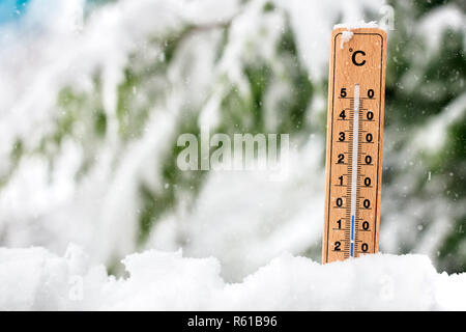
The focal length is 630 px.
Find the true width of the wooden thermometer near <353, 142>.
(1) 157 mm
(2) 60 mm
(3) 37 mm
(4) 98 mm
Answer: (3) 37 mm
